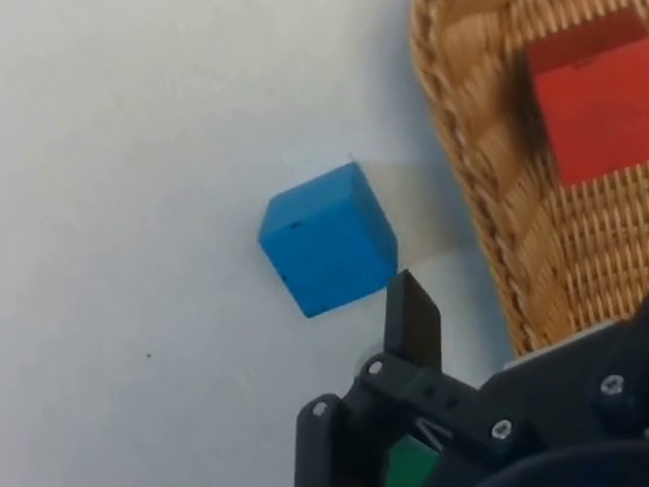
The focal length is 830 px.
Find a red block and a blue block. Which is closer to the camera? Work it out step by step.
Red block: pixel (600, 95), depth ≈ 33.3 cm
Blue block: pixel (327, 238), depth ≈ 38.7 cm
Comparison: 33.3 < 38.7
Answer: red block
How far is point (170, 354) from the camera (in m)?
0.479
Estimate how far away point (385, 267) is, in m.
0.397
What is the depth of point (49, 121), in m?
0.405
